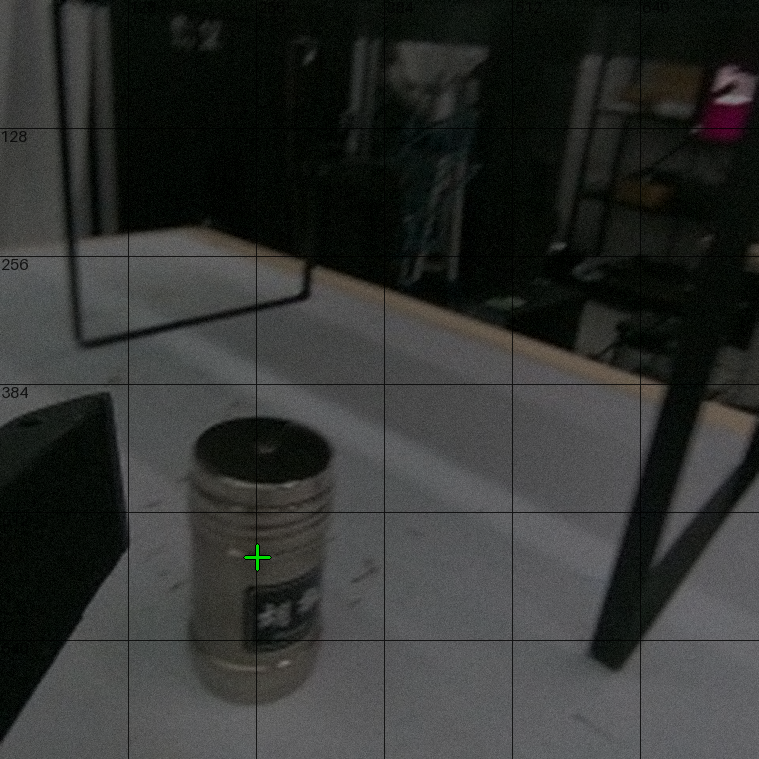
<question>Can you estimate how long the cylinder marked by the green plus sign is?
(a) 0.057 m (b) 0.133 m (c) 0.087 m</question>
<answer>c</answer>
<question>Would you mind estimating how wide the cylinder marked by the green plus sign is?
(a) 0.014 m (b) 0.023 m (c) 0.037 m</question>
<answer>c</answer>
